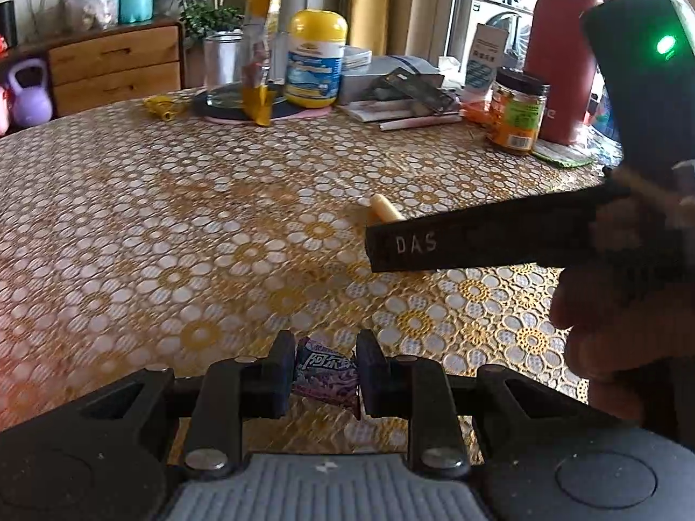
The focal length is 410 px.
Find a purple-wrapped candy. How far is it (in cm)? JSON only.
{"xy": [326, 370], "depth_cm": 13.7}
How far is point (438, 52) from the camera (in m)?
1.358
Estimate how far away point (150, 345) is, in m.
0.175
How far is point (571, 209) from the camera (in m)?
0.114
